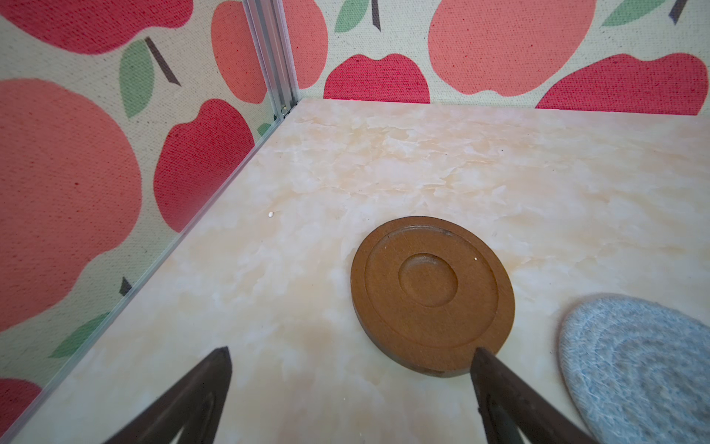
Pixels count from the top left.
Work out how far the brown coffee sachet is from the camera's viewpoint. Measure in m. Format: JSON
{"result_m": null}
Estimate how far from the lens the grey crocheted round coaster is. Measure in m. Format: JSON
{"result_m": 0.137}
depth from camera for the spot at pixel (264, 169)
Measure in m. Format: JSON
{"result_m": 0.293}
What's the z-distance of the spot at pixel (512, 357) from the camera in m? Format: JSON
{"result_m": 0.149}
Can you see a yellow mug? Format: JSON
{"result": false}
